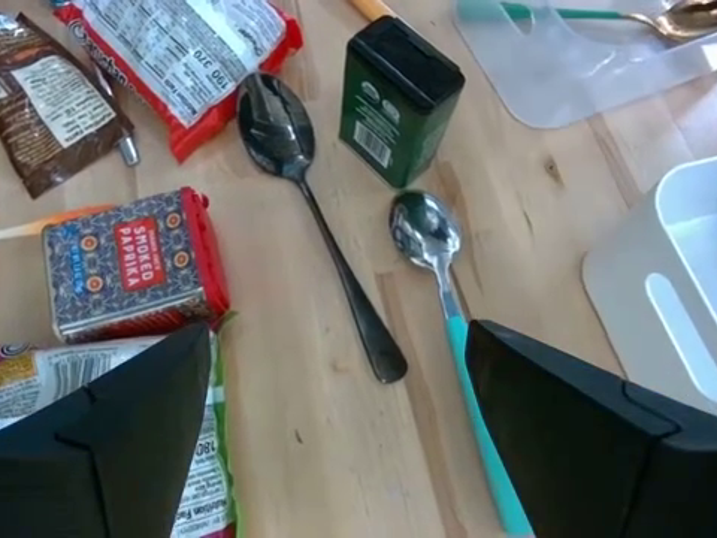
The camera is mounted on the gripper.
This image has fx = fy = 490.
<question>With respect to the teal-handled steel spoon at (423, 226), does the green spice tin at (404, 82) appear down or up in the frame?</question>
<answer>up</answer>
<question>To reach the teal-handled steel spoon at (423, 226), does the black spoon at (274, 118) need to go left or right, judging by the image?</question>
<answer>right</answer>
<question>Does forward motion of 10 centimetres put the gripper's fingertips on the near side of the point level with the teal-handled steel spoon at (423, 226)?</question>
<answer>yes</answer>
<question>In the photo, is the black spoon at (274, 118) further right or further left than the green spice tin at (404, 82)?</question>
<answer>left</answer>
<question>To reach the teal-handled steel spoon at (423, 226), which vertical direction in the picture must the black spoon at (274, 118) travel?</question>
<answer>down</answer>
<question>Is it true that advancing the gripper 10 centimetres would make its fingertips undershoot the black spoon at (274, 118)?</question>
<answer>yes</answer>
